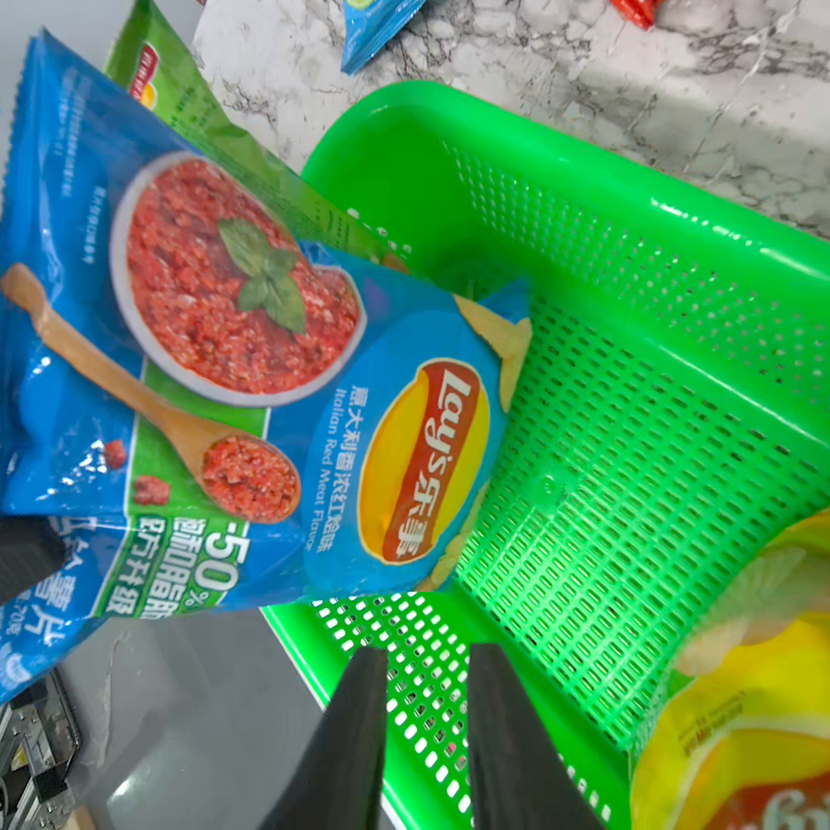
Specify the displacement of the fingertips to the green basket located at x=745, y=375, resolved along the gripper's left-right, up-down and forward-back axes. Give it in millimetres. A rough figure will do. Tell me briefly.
It needs 152 millimeters right, 6 millimeters up and 138 millimeters forward.

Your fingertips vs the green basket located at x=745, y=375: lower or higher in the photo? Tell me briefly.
In the photo, the fingertips appear lower than the green basket located at x=745, y=375.

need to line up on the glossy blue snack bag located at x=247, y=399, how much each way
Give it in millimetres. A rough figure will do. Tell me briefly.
Move 48 millimeters left and 33 millimeters up.

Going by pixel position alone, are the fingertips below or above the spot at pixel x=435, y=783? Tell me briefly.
The fingertips appear above the spot at pixel x=435, y=783 in the 2D image.

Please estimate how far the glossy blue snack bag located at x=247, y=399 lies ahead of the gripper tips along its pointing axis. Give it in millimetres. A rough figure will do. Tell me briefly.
Approximately 55 millimeters.

